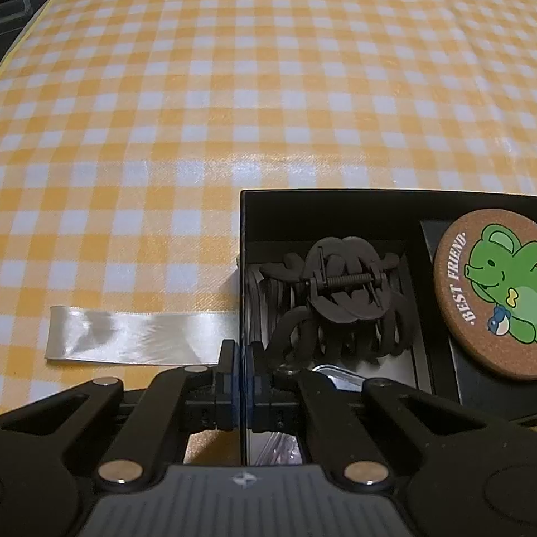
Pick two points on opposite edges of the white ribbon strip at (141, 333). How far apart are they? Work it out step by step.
Real size ~ 3.1 cm
Edge pixels: (140, 366), (142, 312)
Size in the image = sqrt((142 - 140)**2 + (366 - 312)**2) = 54 px
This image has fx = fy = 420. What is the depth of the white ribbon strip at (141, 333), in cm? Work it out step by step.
Depth = focal length * real size / size in the image = 420 * 3.1 / 54 = 24.1 cm
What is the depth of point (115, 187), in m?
0.281
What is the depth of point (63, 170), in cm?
28.8
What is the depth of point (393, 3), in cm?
39.6
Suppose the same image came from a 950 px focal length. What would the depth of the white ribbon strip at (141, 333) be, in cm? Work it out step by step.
Depth = focal length * real size / size in the image = 950 * 3.1 / 54 = 54.5 cm
